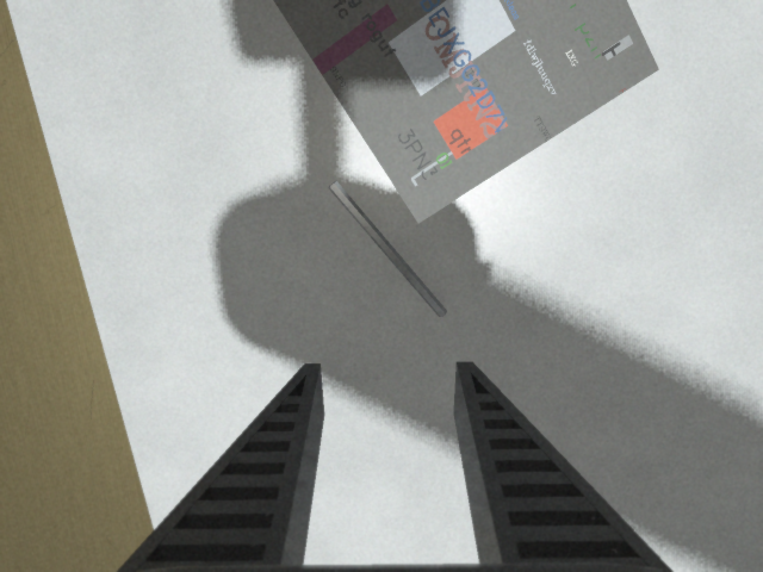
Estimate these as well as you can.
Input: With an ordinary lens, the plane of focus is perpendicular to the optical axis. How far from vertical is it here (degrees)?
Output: 72 degrees
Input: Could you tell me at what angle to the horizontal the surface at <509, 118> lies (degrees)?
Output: 0 degrees
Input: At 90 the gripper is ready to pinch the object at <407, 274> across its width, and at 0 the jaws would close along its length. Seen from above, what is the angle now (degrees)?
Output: 51 degrees
